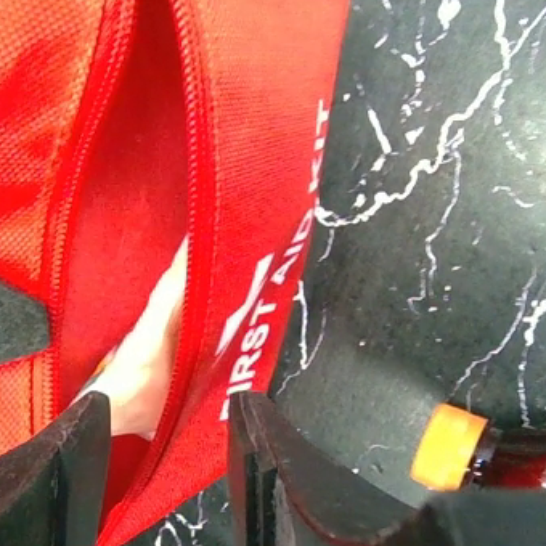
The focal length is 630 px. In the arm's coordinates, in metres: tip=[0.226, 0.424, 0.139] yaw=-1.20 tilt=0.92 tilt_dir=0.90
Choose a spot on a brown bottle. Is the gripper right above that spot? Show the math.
Brown bottle: pixel (463, 453)
Going straight down, the gripper lands at: (182, 398)
Error right in the image ≈ 0.053 m
Error up in the image ≈ -0.027 m
Image right, in the arm's axes = (cos(yaw), sin(yaw)) = (cos(-1.20), sin(-1.20)) = (0.362, -0.932)
Image up, in the arm's axes = (-sin(yaw), cos(yaw)) = (0.932, 0.362)
Move = error right · image right + error up · image up = 0.053 · (0.362, -0.932) + (-0.027) · (0.932, 0.362) = (-0.006, -0.059) m
Goal = tip + move = (0.226, 0.424) + (-0.006, -0.059) = (0.220, 0.365) m
Distance to move = √((-0.006)² + (-0.059)²) = 0.059 m
Lined up (within 0.02 m)? 0.059 ≥ 0.02, so no
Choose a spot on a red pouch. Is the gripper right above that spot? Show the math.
Red pouch: pixel (142, 85)
Going straight down, the gripper lands at: (182, 398)
Error right in the image ≈ 0.005 m, ignoring height (the point only appears left of the landing spot because of the viewpoint)
Error up in the image ≈ 0.068 m
Image right, in the arm's axes = (cos(yaw), sin(yaw)) = (cos(-1.20), sin(-1.20)) = (0.362, -0.932)
Image up, in the arm's axes = (-sin(yaw), cos(yaw)) = (0.932, 0.362)
Move = error right · image right + error up · image up = 0.005 · (0.362, -0.932) + 0.068 · (0.932, 0.362) = (0.065, 0.020) m
Goal = tip + move = (0.226, 0.424) + (0.065, 0.020) = (0.291, 0.444) m
Distance to move = √(0.065² + 0.020²) = 0.068 m
Lined up (within 0.02 m)? 0.068 ≥ 0.02, so no
